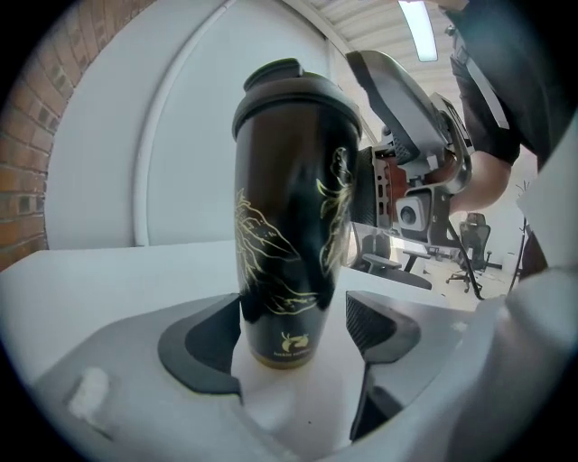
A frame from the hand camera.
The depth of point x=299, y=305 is 6 centimeters.
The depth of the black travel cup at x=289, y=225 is 6 centimeters.
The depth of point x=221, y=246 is 41 centimeters.
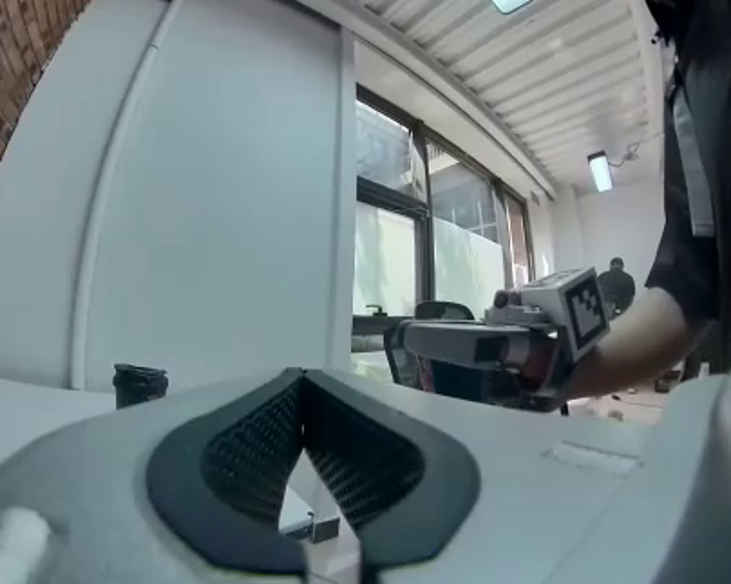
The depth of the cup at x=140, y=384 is 31 centimeters.
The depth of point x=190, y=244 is 75 centimeters.
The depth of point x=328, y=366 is 110 centimeters.
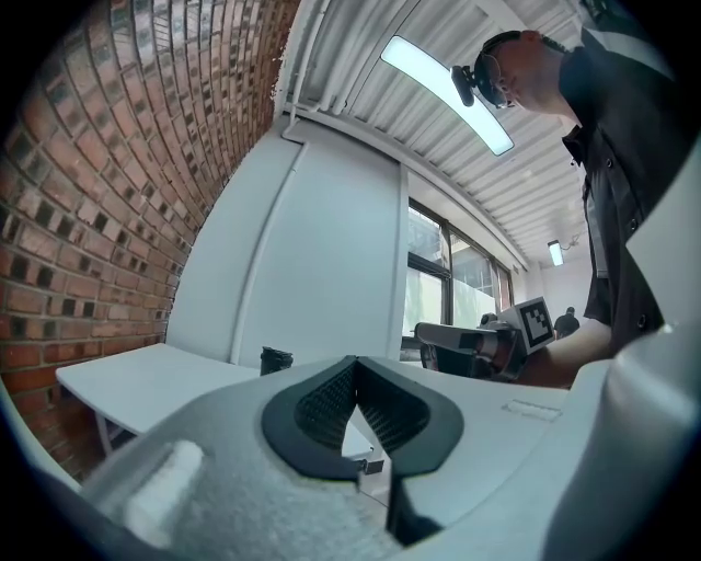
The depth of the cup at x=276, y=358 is 37 centimeters.
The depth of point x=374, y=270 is 111 centimeters.
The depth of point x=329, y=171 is 115 centimeters.
